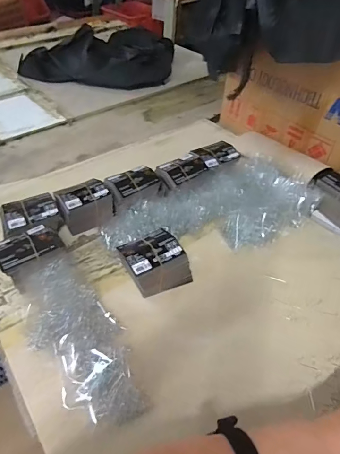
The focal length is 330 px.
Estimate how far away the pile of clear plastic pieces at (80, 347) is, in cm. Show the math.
Edges: (33, 261), (124, 422)
Actual size ≈ 28.2 cm
Apparent size = √((124 − 33)² + (422 − 261)²) = 185 px
Distance from the camera = focal length × actual size ÷ apparent size = 330 × 28.2 ÷ 185 = 50.3 cm
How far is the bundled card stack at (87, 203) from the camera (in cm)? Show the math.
Edges: (61, 215), (113, 197)
Actual size ≈ 11.5 cm
Apparent size = √((113 − 61)² + (215 − 197)²) = 55 px
Distance from the camera = focal length × actual size ÷ apparent size = 330 × 11.5 ÷ 55 = 69.0 cm
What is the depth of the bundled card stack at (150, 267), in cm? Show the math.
Edges: (130, 274), (185, 251)
Actual size ≈ 10.8 cm
Apparent size = √((185 − 130)² + (274 − 251)²) = 60 px
Distance from the camera = focal length × actual size ÷ apparent size = 330 × 10.8 ÷ 60 = 59.4 cm
